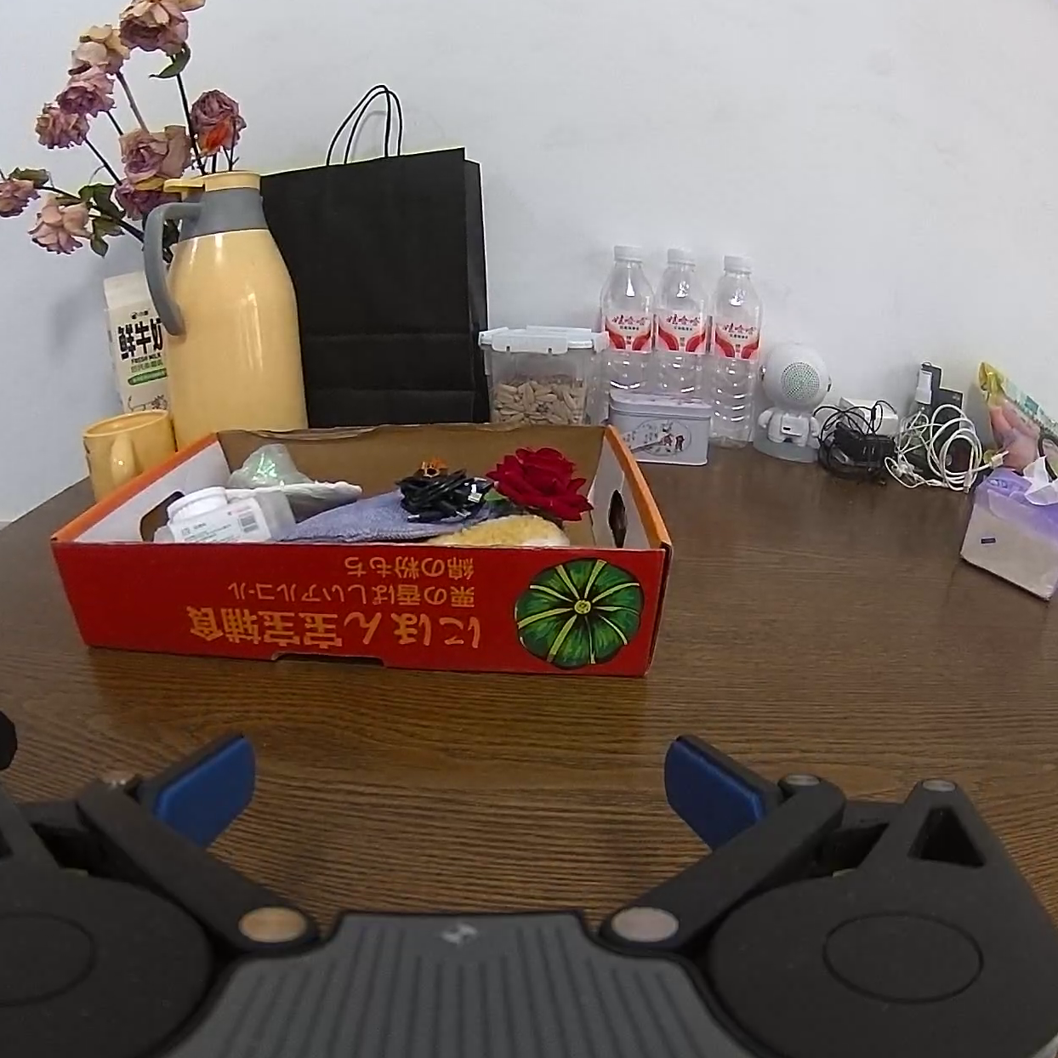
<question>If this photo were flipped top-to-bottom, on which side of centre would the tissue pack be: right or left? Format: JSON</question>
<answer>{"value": "right"}</answer>
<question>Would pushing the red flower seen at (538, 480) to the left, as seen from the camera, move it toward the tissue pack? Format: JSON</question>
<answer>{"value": "no"}</answer>
